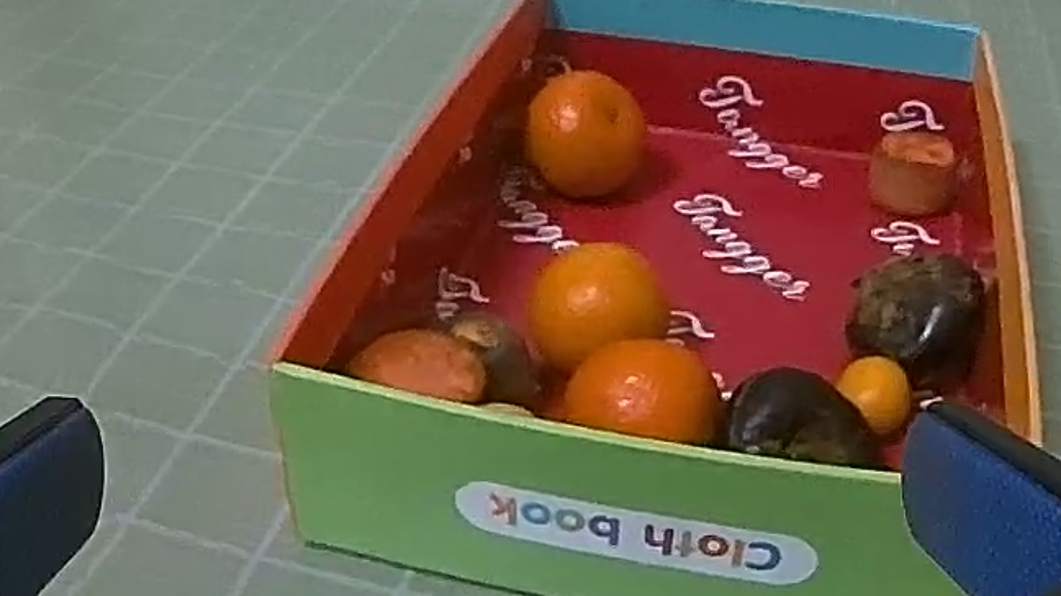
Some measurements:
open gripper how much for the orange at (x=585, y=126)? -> 1.6 inches
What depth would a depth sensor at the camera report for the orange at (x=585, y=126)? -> 15.4 inches
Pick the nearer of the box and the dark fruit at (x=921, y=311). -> the dark fruit
